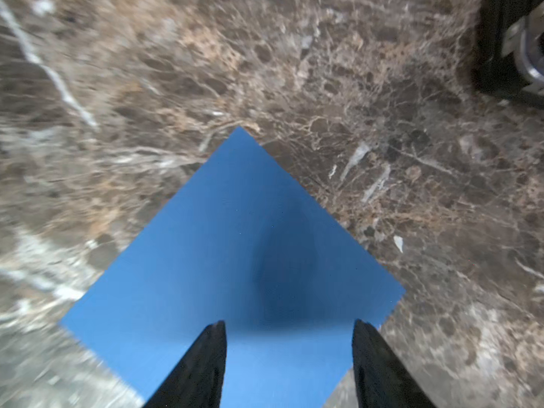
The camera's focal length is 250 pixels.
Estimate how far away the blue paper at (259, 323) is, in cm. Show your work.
True span ≈ 12.0 cm
Edges: (149, 224), (332, 390)
Span in the image = √((332 − 149)² + (390 − 224)²) = 247 px
Depth = focal length × true span / span in the image = 250 × 12.0 / 247 = 12.1 cm
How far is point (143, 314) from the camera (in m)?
0.121
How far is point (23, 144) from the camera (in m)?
0.120
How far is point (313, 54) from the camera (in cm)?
14.0
